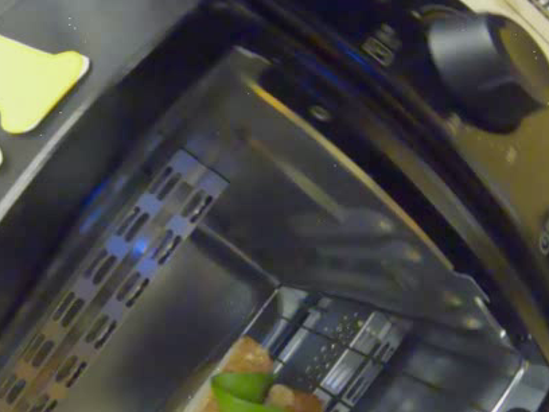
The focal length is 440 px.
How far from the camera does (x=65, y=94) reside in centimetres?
50.6

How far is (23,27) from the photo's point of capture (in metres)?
0.51

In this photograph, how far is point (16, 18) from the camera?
509 mm

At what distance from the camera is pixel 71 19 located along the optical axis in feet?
1.74

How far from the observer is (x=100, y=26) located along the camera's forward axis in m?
0.54

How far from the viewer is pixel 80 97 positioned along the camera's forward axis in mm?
510
